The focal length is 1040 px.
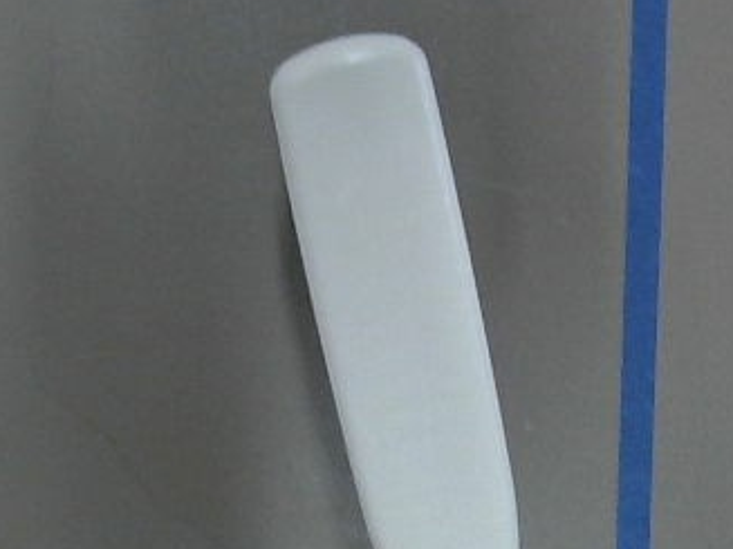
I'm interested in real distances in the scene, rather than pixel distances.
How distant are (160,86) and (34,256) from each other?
0.199 feet

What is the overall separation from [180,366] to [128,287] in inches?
1.07

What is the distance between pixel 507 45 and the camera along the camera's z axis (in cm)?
29.8

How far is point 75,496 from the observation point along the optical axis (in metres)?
0.300

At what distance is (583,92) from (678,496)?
0.121 meters

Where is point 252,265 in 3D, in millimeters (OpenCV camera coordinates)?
(-33, -3, 298)

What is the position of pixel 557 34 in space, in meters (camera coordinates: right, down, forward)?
(0.053, -0.067, 0.298)

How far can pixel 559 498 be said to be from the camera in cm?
30.6

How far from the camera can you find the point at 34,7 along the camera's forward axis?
0.291m

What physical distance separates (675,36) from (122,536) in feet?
0.704

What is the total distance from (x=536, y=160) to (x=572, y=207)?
1.7cm

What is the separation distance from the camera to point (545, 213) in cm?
30.1

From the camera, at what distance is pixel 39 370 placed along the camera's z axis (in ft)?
0.976

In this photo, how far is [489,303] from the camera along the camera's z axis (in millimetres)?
302

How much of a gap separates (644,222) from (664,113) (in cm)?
3.1

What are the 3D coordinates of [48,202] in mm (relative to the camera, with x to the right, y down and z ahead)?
(-91, -21, 295)

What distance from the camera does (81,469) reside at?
30.0cm

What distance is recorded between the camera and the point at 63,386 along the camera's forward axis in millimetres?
298
